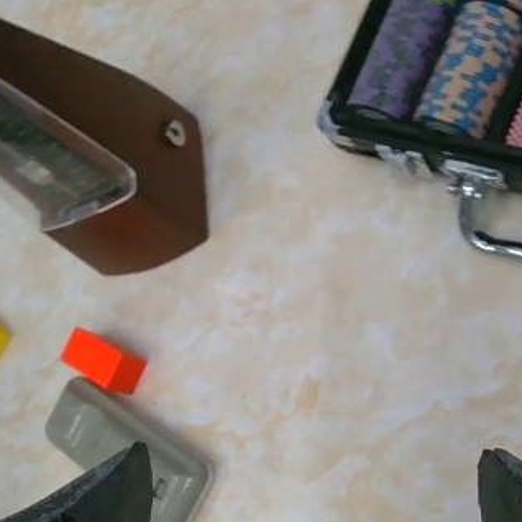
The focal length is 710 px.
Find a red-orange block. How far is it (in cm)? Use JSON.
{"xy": [92, 355], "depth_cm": 46.1}
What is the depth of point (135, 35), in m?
0.55
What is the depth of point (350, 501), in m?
0.39
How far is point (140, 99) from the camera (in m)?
0.45
